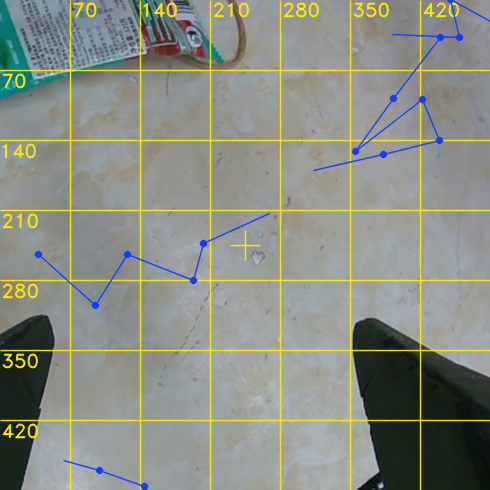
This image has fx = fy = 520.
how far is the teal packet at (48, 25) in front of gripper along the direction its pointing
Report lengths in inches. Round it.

About 7 inches.

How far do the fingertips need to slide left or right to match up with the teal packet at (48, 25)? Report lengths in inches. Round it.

Approximately 3 inches to the left.

